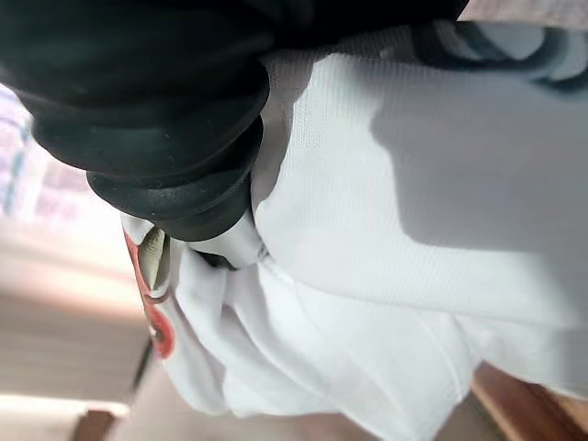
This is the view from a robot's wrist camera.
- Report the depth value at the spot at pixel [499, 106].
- 6.7 cm.
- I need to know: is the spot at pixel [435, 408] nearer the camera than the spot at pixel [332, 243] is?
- Nope.
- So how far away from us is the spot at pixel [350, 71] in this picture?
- 6.0 cm.
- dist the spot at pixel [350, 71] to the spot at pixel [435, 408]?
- 12.2 cm.
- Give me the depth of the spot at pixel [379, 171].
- 7.0 cm.
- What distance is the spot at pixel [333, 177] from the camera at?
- 6.9 cm.
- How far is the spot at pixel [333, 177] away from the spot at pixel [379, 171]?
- 1.1 cm.
